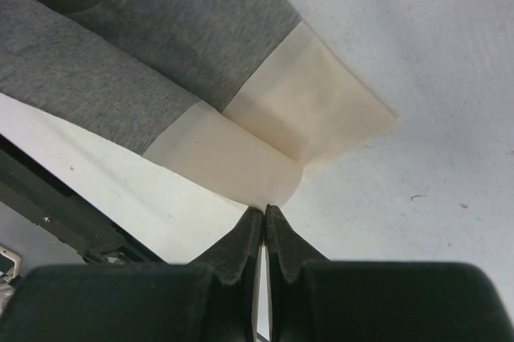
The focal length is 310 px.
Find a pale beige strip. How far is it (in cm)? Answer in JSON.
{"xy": [305, 107], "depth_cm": 17.4}
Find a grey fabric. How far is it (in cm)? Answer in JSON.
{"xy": [38, 58], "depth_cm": 13.3}
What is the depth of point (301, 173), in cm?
20.1
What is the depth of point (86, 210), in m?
0.365
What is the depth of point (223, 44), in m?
0.161
